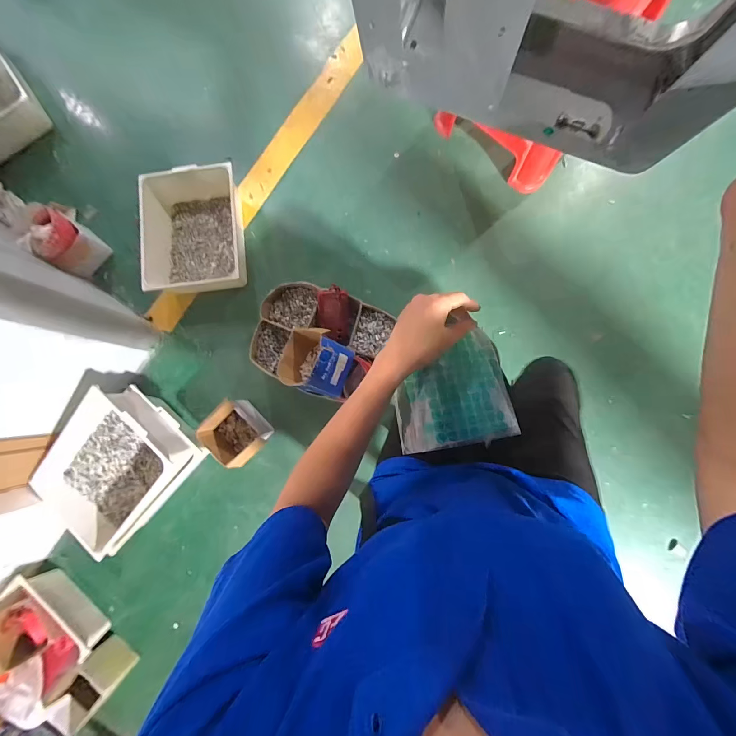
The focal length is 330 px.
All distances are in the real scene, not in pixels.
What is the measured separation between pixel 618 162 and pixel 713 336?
219 millimetres

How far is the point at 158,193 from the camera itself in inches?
39.92

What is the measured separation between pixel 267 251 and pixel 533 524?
998mm

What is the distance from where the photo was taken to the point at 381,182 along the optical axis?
1.050 meters

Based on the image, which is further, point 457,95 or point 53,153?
point 53,153

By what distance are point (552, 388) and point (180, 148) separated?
56.20 inches

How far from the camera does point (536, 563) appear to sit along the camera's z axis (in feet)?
0.892

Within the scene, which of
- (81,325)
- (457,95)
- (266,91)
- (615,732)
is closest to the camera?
(615,732)

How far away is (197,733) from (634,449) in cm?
110.2

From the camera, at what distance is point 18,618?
0.856 meters

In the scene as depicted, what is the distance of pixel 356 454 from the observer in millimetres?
377

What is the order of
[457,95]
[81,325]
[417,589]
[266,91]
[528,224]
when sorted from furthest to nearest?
[266,91], [528,224], [81,325], [457,95], [417,589]

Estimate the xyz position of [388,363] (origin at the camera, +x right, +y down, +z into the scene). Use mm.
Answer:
(23, -5, 360)

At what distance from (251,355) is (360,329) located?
1.001 ft

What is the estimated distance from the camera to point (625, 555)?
0.870 metres

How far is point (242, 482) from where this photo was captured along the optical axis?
96.4 cm

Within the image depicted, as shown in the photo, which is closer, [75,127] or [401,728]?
[401,728]

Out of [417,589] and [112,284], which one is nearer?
[417,589]

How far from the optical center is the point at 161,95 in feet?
3.803

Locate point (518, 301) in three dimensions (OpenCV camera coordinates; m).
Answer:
(0.426, -0.189, 0.948)

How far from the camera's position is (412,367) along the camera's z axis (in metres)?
0.360

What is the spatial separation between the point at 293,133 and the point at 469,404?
43.77 inches

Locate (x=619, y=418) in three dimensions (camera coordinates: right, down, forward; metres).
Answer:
(0.699, 0.141, 0.928)
